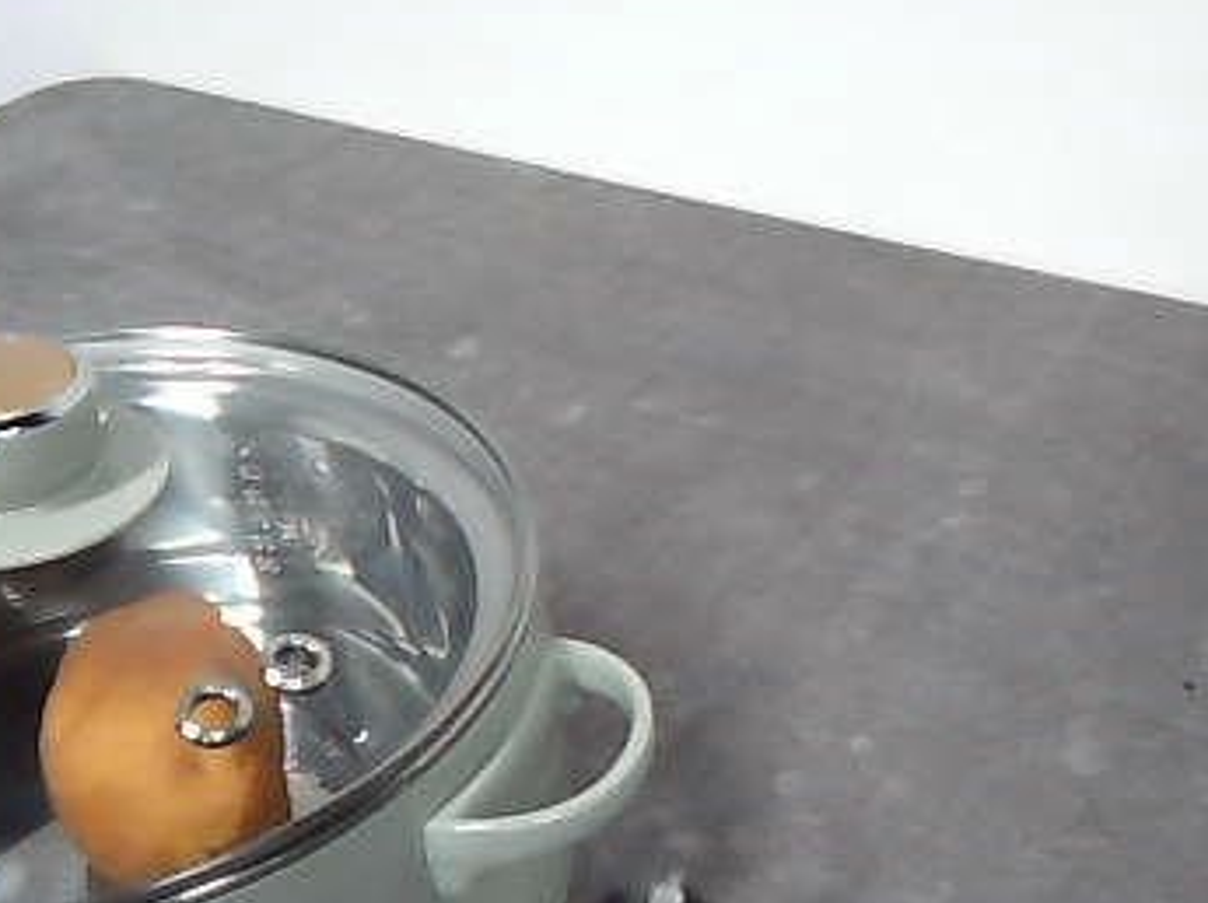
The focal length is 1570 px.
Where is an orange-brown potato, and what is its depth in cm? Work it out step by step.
Position in the image: (152, 803)
Edges: (42, 773), (274, 696)
Apparent size = sqrt((274 - 42)**2 + (773 - 696)**2) = 244 px
True size ~ 6.2 cm
Distance = focal length * true size / apparent size = 1570 * 6.2 / 244 = 39.9 cm
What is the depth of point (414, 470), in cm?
44.4
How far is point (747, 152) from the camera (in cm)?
86.3
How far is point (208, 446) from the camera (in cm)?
47.2
